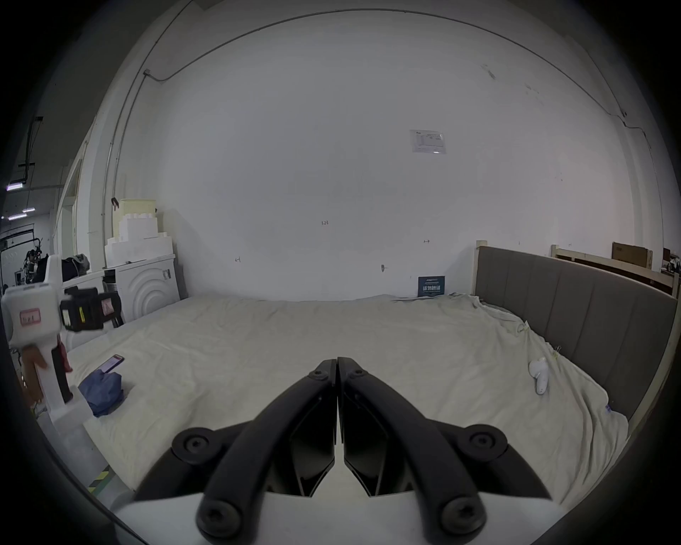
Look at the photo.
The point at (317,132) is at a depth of 1071mm.
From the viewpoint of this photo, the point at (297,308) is 1058mm away.
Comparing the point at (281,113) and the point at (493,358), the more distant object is the point at (281,113).
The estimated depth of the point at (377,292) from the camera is 1223mm.
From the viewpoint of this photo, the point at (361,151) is 1073mm away.
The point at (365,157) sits 1077mm from the camera.
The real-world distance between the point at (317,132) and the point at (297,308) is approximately 1084mm.
